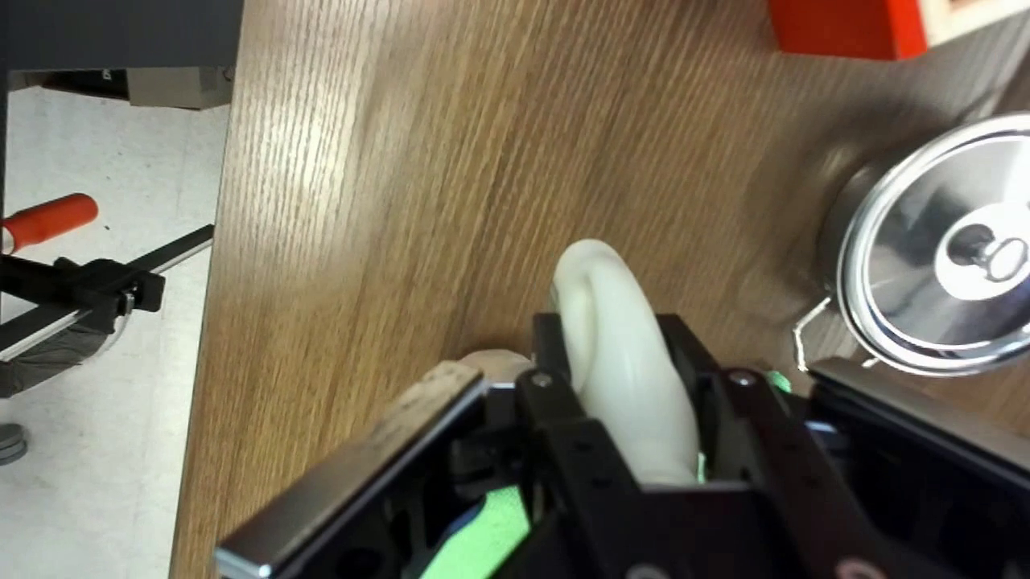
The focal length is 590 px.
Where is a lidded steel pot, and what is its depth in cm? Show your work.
Position in the image: (925, 273)
Edges: (911, 149), (911, 372)
Size in pixels = 372 − 149 = 223 px
Real size ≈ 8.7 cm
Depth = focal length × real size ÷ size in pixels = 590 × 8.7 ÷ 223 = 23.0 cm
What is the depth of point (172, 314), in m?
1.031
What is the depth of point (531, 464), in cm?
11.3
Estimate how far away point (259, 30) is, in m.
0.225
